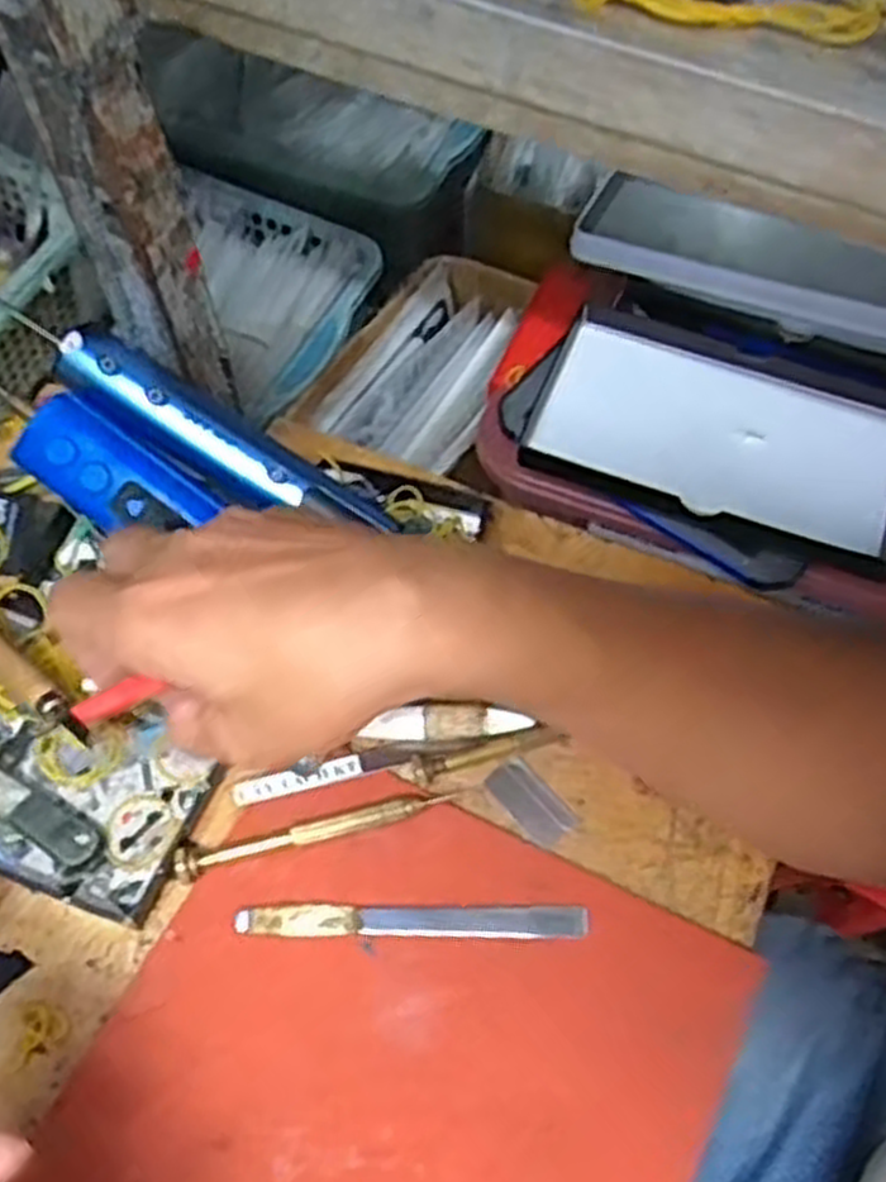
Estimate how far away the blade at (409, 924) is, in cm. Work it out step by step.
Edge pixels: (232, 920), (589, 924)
Actual size ≈ 13.1 cm
Size in the image = √((589 - 232)² + (924 - 920)²) = 357 px
Focal length ≈ 1010 px
Depth = focal length · actual size / size in the image = 1010 · 13.1 / 357 = 37.1 cm
